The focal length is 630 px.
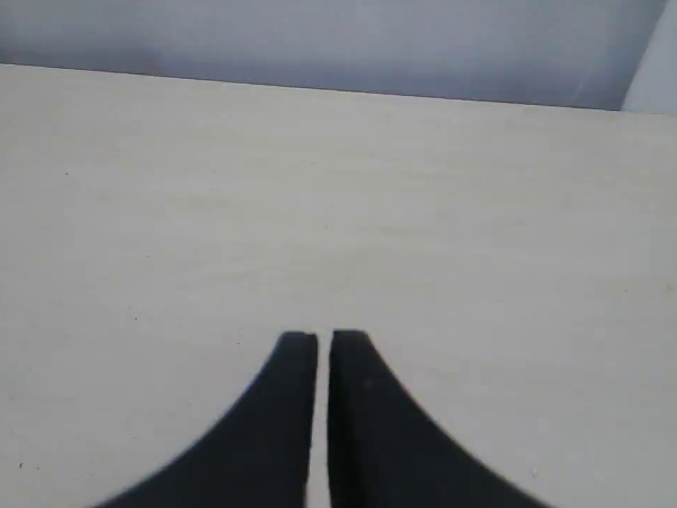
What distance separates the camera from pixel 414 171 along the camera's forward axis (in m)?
0.54

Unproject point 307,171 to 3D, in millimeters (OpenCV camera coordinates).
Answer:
(-26, -69, 524)

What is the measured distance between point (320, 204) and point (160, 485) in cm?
42.4

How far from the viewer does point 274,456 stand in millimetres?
73

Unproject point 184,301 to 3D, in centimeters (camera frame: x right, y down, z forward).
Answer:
(-9.4, 2.9, 38.2)

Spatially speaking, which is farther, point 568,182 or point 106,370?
point 568,182

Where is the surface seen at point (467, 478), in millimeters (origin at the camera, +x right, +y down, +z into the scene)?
(14, 24, 70)

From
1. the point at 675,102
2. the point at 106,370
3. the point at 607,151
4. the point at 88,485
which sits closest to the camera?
the point at 88,485

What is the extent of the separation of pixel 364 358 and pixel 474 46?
0.63m

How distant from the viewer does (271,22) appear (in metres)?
0.66

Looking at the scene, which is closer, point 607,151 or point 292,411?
point 292,411

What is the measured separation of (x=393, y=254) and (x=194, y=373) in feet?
0.55

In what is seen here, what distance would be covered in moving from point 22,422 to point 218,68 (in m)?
0.49

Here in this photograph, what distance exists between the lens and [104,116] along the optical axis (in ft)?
1.90

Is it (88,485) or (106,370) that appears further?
(106,370)

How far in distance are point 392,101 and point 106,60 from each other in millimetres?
322

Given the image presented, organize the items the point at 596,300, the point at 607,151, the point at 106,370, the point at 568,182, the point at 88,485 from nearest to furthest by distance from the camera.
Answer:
1. the point at 88,485
2. the point at 106,370
3. the point at 596,300
4. the point at 568,182
5. the point at 607,151

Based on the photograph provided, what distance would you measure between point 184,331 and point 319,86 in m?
0.42

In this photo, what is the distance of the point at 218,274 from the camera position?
16.00 inches

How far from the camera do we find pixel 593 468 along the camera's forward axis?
1.024 ft

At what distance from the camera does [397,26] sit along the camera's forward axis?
0.66 meters

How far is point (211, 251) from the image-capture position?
0.42 metres

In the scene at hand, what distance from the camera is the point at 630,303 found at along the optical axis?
41.9 centimetres
